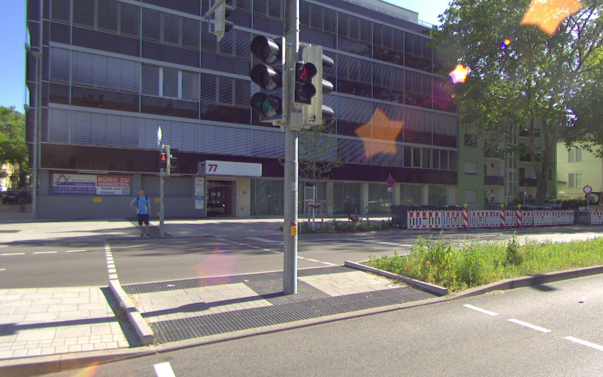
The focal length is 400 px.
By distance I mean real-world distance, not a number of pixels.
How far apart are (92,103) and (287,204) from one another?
22.2 metres

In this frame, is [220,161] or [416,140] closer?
[220,161]

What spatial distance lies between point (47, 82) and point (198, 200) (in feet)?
34.4

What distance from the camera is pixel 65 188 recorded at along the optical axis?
78.2 ft

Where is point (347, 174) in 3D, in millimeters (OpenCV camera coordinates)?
(3748, -1083, 32429)

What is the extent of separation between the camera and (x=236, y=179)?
93.3 ft

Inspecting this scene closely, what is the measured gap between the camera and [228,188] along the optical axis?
30.4 metres

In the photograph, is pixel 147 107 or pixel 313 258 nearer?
pixel 313 258

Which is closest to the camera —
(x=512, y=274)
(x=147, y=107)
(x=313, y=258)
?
(x=512, y=274)

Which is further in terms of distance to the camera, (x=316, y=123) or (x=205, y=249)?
(x=205, y=249)

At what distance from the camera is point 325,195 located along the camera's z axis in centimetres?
3222

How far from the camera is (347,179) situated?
3286 cm

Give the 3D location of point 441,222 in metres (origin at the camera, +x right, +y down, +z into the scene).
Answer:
(7.84, 1.84, 22.09)

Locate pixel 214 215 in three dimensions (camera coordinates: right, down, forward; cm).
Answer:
(-586, 175, 2727)

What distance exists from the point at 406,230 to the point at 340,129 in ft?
48.2

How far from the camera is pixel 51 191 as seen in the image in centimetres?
2347

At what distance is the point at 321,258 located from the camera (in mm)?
9117

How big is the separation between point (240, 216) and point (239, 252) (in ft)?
53.4

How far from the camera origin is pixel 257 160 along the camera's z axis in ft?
94.2

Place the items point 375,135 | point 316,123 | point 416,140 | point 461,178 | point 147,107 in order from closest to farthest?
point 316,123
point 147,107
point 375,135
point 416,140
point 461,178

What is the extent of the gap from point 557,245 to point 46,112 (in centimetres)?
2460

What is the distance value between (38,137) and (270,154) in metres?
13.8

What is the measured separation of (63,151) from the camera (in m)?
23.0
